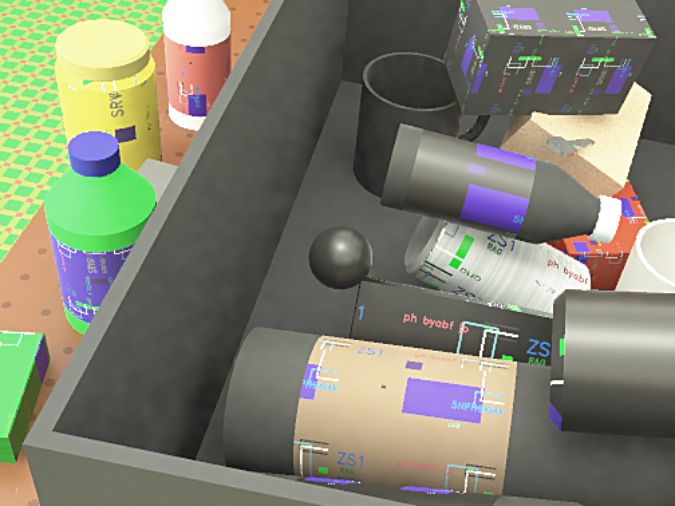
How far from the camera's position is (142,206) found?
0.589 meters

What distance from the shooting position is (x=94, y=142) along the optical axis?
57.1 cm

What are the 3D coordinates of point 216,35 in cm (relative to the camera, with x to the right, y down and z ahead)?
(-10.1, -18.2, 76.5)

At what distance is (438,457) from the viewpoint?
0.478m

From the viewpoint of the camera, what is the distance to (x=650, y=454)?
1.502ft

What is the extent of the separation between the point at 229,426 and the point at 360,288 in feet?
0.411

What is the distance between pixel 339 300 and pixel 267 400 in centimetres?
19.4

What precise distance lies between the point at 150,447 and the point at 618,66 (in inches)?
16.60

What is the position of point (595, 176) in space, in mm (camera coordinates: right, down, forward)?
(198, -59, 681)

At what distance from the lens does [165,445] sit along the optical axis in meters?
0.492

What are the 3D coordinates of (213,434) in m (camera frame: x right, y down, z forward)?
(-0.079, 0.117, 0.588)

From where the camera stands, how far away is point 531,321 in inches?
22.03

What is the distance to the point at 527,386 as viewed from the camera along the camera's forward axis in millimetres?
485

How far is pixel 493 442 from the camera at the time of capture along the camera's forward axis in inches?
18.59

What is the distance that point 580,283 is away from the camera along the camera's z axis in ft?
2.045
